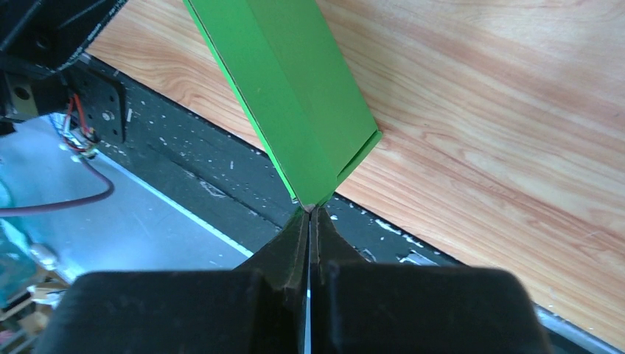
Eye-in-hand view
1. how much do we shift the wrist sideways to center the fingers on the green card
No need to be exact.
left 13 millimeters
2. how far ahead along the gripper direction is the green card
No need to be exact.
about 65 millimeters
